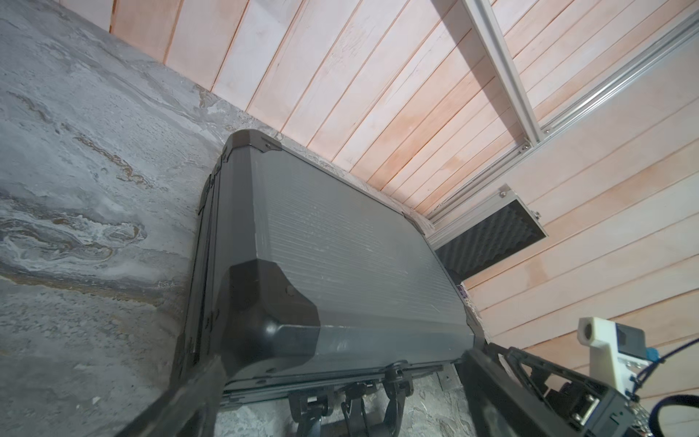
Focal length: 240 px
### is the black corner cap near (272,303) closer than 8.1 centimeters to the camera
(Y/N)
N

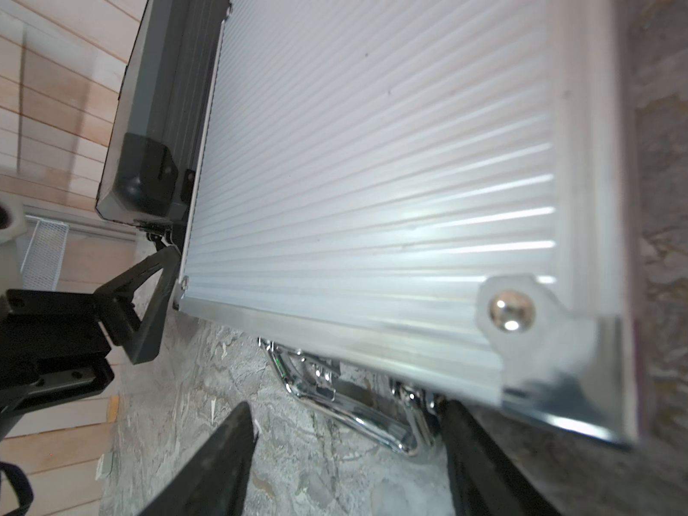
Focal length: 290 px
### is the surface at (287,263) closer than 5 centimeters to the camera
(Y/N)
N

